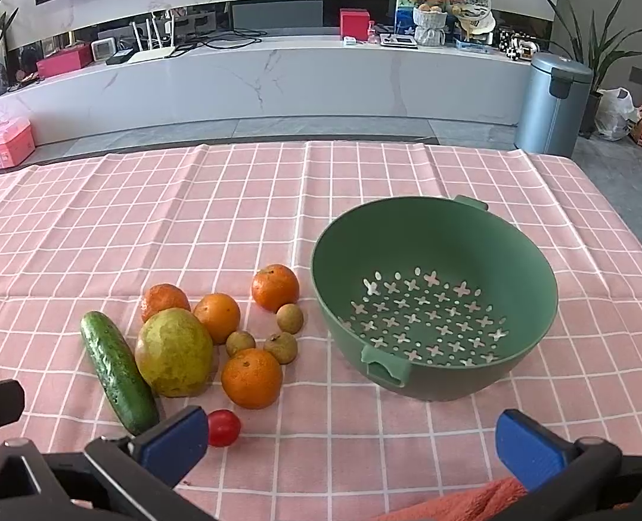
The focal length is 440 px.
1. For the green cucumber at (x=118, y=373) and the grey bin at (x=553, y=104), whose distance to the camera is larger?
grey bin
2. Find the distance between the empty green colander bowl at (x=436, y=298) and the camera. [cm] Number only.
42.3
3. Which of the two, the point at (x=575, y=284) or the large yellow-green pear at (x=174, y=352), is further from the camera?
point at (x=575, y=284)
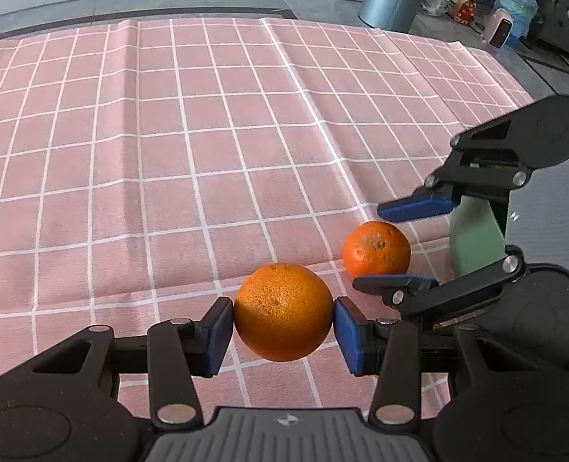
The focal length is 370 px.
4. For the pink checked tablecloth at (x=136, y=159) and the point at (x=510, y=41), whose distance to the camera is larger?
point at (x=510, y=41)
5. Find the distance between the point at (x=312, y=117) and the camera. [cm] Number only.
32.7
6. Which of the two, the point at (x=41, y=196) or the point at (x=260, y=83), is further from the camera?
point at (x=260, y=83)
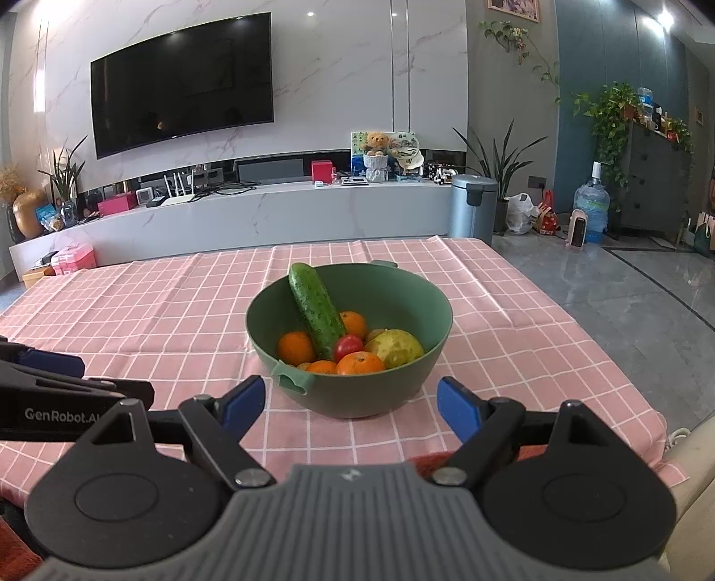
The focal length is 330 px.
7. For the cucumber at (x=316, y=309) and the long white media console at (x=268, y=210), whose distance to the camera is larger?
long white media console
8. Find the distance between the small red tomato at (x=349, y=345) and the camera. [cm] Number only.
29.9
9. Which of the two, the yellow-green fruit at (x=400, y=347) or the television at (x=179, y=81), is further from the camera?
television
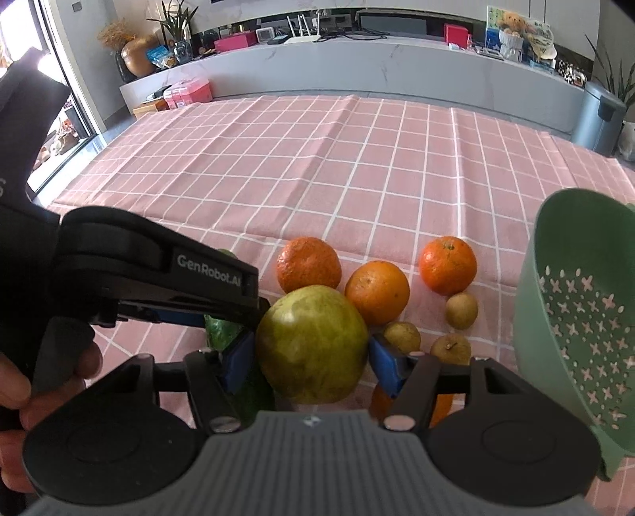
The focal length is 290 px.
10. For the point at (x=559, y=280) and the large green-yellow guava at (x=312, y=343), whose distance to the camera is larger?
point at (x=559, y=280)
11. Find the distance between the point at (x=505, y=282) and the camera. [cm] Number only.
20.7
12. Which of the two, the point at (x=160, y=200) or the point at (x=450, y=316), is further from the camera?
point at (x=160, y=200)
